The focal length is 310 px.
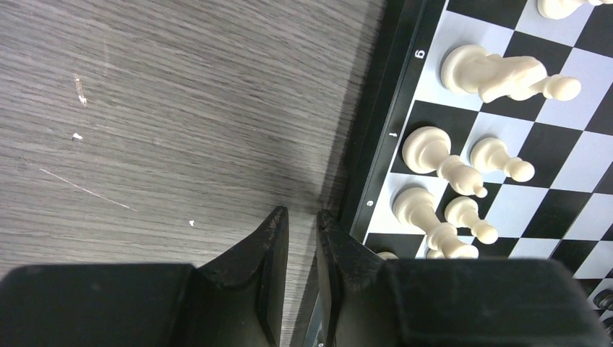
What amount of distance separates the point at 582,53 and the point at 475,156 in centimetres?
5.9

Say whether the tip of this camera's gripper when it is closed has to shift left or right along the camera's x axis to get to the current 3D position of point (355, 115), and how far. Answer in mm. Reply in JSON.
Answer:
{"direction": "right", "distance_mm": 24}

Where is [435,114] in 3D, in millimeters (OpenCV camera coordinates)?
(52, -24, 125)

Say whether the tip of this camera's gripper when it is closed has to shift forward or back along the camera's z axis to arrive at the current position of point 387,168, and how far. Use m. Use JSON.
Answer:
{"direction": "back", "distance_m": 0.018}

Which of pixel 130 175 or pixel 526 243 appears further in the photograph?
pixel 526 243

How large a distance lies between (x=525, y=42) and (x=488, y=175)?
58mm

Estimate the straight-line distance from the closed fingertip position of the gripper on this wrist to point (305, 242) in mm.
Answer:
22

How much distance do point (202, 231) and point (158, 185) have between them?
0.030 m

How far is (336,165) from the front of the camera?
146mm

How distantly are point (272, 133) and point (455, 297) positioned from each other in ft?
0.356

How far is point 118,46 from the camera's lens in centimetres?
10.5

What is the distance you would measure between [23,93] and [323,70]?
10.6 centimetres

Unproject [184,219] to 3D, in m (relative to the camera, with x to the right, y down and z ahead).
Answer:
(-0.055, 0.020, 0.141)

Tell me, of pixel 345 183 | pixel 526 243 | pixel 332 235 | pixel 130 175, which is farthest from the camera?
pixel 526 243

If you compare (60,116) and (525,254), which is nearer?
(60,116)

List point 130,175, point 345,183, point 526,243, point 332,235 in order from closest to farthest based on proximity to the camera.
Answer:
point 332,235, point 130,175, point 345,183, point 526,243

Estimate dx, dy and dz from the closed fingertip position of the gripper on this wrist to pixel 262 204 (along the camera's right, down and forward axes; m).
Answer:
(-0.018, -0.004, -0.003)

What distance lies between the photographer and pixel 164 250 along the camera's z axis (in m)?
0.146

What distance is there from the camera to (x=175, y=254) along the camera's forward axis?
0.486 ft

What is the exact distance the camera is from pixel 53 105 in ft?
0.357

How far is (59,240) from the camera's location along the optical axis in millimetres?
132

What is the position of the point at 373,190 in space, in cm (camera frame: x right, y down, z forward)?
(2.9, 0.7, 13.5)

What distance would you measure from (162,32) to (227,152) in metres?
0.049

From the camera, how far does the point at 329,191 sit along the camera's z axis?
5.96 inches

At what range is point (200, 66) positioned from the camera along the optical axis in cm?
11.4

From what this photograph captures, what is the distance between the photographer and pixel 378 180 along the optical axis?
0.438 ft

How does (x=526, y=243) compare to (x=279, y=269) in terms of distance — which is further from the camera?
(x=526, y=243)
